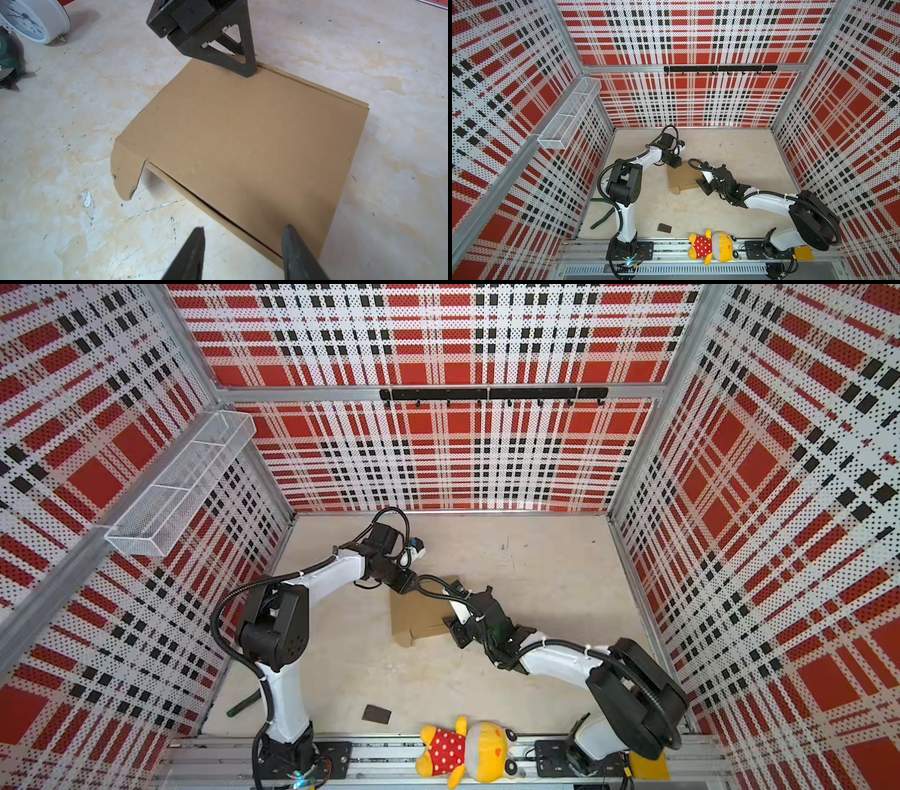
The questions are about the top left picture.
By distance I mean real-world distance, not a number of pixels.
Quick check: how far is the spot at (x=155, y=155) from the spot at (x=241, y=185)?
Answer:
8.1 centimeters
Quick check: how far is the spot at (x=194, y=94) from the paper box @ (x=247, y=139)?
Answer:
7.5 centimeters
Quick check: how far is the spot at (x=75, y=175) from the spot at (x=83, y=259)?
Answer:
8.9 centimeters
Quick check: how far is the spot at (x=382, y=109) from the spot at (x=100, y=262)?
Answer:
34.2 centimeters
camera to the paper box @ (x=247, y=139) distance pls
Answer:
17.5 centimeters
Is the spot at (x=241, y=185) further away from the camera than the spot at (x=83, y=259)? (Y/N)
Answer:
N
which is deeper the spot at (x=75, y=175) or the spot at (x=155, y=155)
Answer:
The spot at (x=75, y=175)
